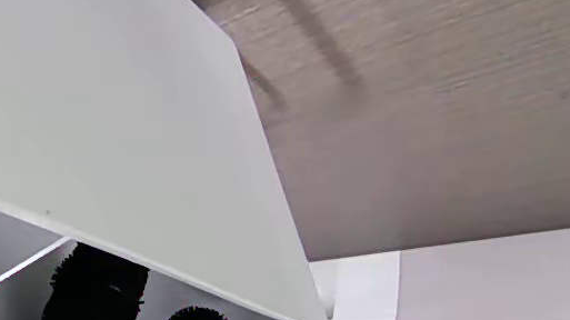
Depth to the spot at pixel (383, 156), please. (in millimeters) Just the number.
299

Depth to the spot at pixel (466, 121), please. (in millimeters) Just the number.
273

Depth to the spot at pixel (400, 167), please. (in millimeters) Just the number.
309

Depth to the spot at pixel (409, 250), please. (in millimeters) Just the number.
423

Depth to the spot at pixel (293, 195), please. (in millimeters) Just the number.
339

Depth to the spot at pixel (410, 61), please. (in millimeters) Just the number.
233

